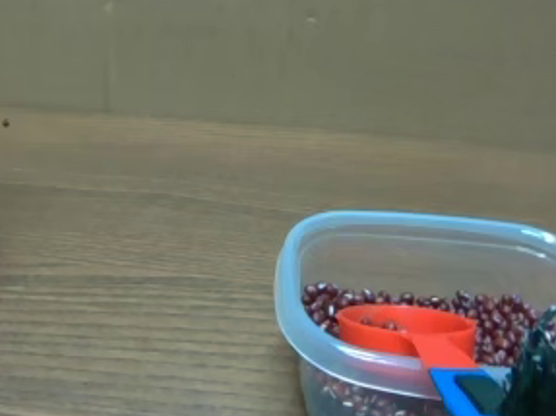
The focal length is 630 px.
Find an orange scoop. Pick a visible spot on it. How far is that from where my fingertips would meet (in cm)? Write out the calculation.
Where the fingertips would meet: pixel (204, 375), depth ~ 9.5 cm
Orange scoop: pixel (436, 341), depth ~ 26.2 cm
Forward = object depth - fingertip depth = 26.2 - 9.5 = 16.7 cm
Right of the fingertips ~ 9.6 cm
Down from the fingertips ~ 4.8 cm
Total distance = sqrt(forward**2 + right**2 + down**2) = sqrt(16.7**2 + 9.6**2 + 4.8**2) = 19.9 cm
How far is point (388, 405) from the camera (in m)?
0.27
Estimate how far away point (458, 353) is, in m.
0.25
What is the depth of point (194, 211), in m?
0.48
